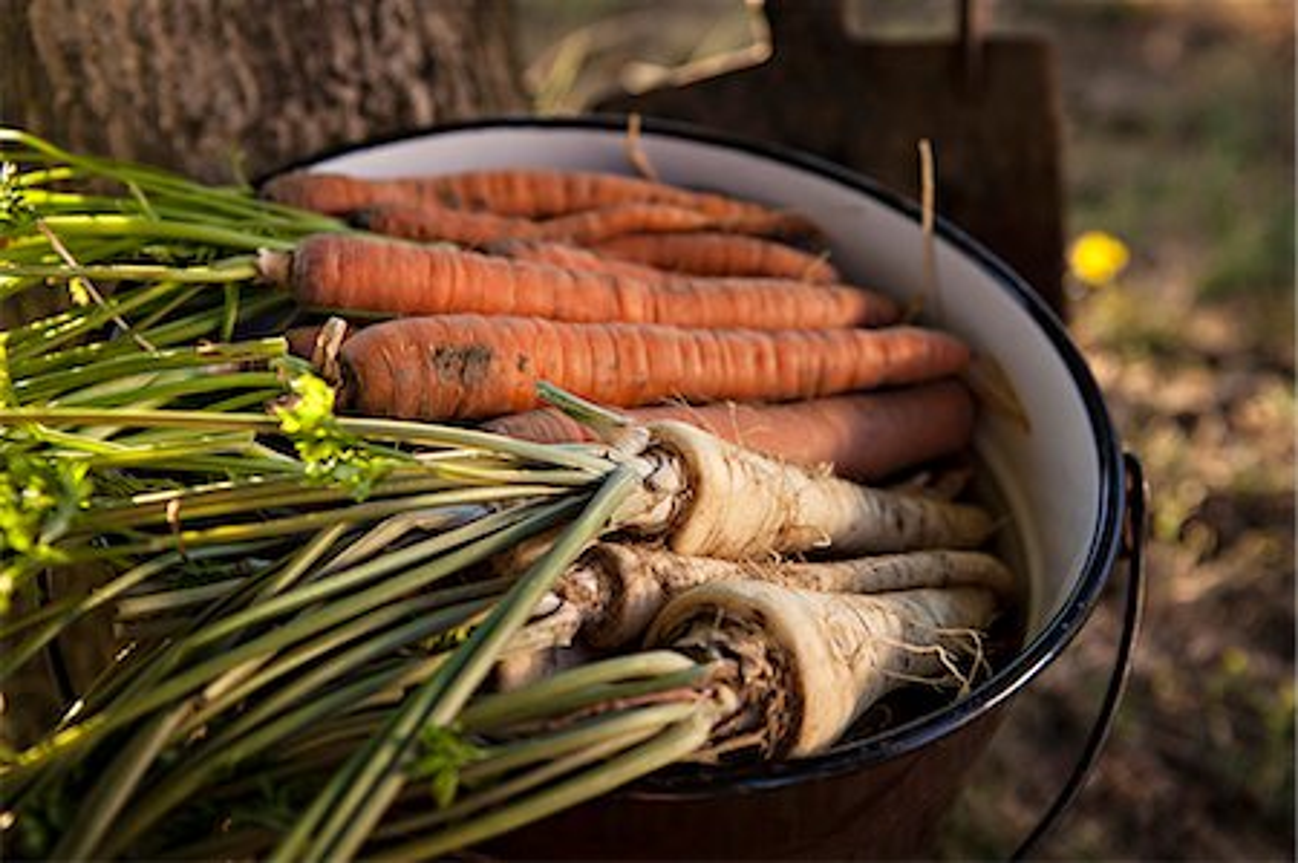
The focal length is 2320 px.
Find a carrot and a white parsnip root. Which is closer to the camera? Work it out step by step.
Carrot: pixel (543, 287), depth ≈ 65.2 cm
White parsnip root: pixel (661, 572), depth ≈ 56.8 cm
Compare the depths: 56.8 < 65.2
Closer to the camera: white parsnip root
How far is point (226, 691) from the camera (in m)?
0.503
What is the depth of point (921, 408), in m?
0.707
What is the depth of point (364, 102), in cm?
77.8
